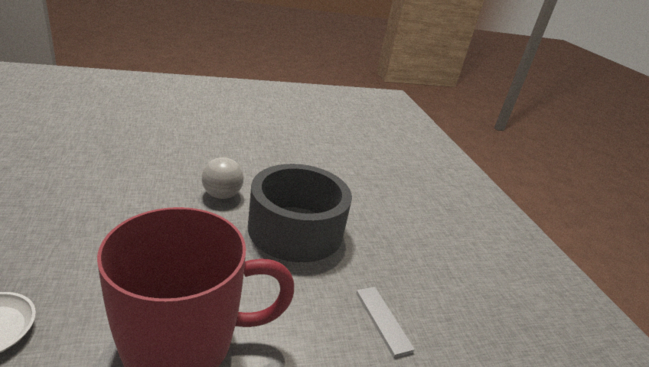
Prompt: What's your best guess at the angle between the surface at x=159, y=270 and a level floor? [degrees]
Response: 85°.

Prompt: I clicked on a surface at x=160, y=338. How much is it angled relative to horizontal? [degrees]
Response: 88°.

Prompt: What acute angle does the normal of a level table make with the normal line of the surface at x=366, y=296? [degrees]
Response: 0°.

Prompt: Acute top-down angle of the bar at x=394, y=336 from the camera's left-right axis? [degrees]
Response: 68°.

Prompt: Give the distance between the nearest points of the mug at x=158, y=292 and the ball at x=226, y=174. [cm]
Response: 12.4 cm.

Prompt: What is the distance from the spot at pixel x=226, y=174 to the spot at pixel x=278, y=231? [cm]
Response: 9.3 cm.

